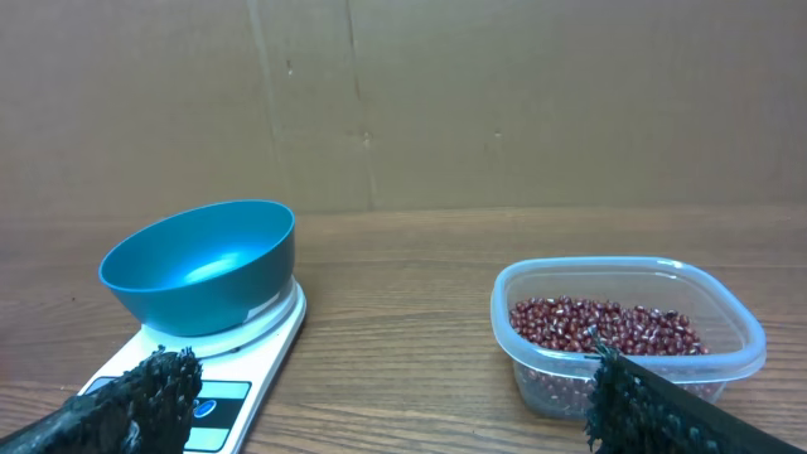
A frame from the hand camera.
Is the left half of the image free of the blue bowl near x=203, y=265?
no

Say the blue bowl near x=203, y=265 is blown leftward. Does it drift toward the middle or the edge of the image?
the edge

